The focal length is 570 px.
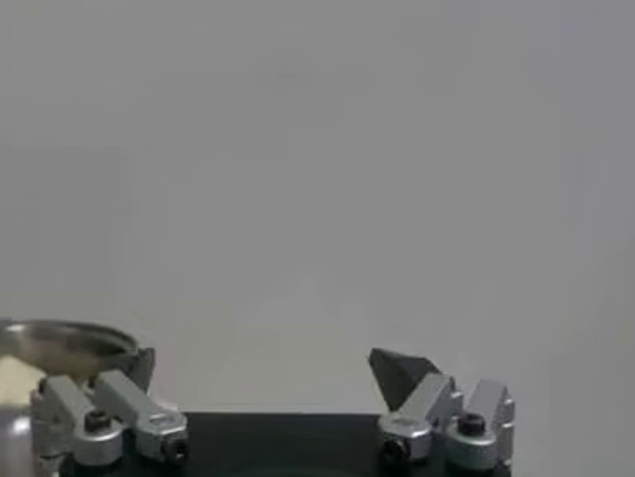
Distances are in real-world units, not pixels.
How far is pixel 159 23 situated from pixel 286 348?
1.310 feet

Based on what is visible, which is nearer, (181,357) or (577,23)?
(577,23)

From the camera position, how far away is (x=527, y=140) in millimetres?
566

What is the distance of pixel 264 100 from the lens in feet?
2.03

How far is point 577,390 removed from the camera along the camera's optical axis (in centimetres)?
57.2

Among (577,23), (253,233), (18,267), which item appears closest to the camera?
(577,23)

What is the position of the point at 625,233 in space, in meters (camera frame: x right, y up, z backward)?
(0.274, 0.005, -0.555)

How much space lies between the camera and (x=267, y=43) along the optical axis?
2.016 feet

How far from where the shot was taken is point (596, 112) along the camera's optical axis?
1.812 feet

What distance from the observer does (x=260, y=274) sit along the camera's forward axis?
2.075ft

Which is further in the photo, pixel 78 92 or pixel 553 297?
pixel 78 92

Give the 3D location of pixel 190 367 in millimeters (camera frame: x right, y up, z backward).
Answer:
(-151, -152, -659)

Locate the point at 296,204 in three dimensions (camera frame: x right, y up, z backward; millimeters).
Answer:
(-25, 37, -618)

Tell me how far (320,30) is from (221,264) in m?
0.28

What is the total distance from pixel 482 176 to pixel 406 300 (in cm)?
14.2

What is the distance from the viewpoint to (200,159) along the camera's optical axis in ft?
2.10

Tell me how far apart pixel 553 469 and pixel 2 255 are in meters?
0.68

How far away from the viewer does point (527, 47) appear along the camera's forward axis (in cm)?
56.0

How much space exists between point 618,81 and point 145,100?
1.577ft

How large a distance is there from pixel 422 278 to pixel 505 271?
0.08 meters

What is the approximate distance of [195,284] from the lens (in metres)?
0.65

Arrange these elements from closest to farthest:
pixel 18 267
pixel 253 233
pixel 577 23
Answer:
pixel 577 23 → pixel 253 233 → pixel 18 267
